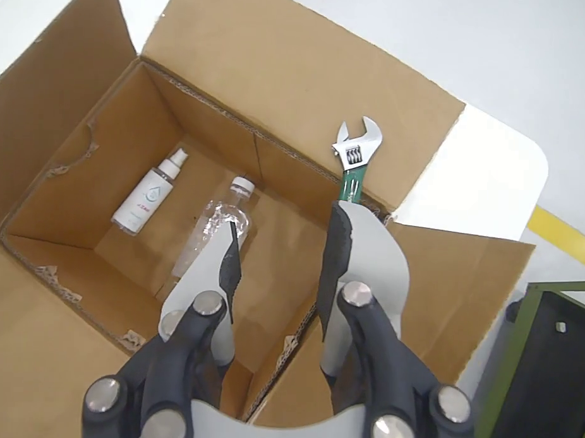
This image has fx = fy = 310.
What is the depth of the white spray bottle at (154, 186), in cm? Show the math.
Real span ≈ 13.5 cm
Edge pixels: (121, 228), (184, 150)
Apparent span = sqrt((184 - 121)^2 + (228 - 150)^2) = 100 px
Depth = focal length * real span / apparent span = 310 * 13.5 / 100 = 41.9 cm
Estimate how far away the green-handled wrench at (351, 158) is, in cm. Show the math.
Real span ≈ 3.2 cm
Edge pixels: (334, 151), (367, 164)
Apparent span = sqrt((367 - 334)^2 + (164 - 151)^2) = 35 px
Depth = focal length * real span / apparent span = 310 * 3.2 / 35 = 28.3 cm
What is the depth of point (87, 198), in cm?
35.5
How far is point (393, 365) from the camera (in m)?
0.069
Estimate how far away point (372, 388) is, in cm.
6.6
